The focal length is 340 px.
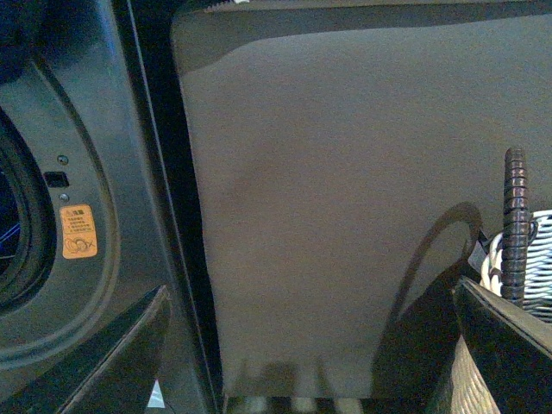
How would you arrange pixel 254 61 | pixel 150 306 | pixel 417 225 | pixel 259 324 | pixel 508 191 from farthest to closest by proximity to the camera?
pixel 259 324
pixel 417 225
pixel 254 61
pixel 508 191
pixel 150 306

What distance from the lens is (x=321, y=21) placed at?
0.813ft

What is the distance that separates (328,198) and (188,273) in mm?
170

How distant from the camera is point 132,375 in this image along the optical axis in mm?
83

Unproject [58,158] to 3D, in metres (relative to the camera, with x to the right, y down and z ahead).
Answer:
(-0.183, -0.044, 0.285)

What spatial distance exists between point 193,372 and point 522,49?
46.2 cm

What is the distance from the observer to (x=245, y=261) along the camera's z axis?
362 mm

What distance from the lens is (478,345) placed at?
0.089 meters

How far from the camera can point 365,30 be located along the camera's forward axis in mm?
250

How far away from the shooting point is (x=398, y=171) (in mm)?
301

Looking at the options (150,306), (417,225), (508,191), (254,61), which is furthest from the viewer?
(417,225)

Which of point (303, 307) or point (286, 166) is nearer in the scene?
point (286, 166)

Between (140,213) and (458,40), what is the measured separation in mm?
293

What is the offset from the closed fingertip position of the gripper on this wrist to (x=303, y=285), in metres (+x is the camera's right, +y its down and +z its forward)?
(0.021, 0.058, 0.272)

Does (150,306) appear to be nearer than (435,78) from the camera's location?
Yes

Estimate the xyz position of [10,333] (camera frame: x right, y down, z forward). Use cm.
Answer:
(-30.5, 14.0, 39.1)

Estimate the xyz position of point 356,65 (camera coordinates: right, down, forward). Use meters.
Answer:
(0.061, -0.112, 0.261)

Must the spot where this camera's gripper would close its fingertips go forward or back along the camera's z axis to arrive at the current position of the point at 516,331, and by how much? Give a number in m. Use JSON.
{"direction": "back", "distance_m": 0.024}

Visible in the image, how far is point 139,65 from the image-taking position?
256mm

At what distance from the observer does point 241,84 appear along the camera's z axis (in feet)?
0.889

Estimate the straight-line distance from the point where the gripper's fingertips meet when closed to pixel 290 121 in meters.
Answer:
0.207

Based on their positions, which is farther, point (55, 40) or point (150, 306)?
point (55, 40)

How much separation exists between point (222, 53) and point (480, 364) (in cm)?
25.4

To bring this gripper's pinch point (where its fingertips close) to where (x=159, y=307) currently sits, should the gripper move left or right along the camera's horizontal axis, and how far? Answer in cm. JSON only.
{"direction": "left", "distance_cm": 4.0}

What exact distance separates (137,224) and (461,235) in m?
0.307

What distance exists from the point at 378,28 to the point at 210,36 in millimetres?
125

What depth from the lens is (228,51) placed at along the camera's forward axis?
260 millimetres
